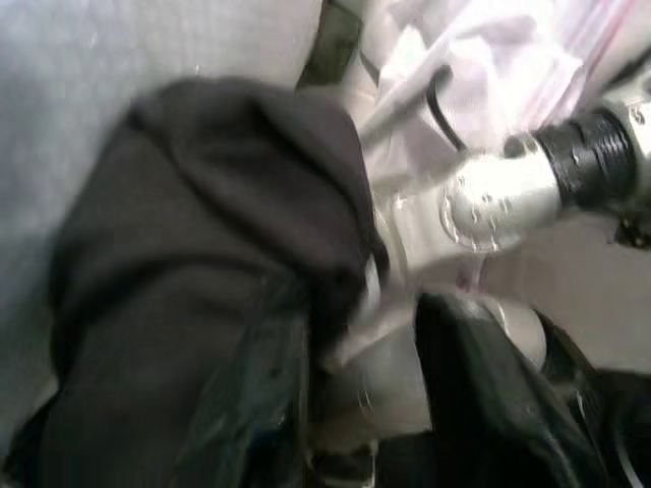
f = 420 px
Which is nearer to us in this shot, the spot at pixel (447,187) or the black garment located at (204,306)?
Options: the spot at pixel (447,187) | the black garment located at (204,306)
the black garment located at (204,306)
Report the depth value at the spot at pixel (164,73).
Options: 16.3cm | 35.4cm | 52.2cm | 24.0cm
16.3cm
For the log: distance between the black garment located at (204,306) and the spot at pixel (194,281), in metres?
0.010m
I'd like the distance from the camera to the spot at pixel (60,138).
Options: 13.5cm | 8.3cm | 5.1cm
13.5cm
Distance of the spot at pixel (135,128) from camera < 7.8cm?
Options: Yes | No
No
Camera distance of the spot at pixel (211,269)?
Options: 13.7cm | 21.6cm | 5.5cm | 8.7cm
13.7cm
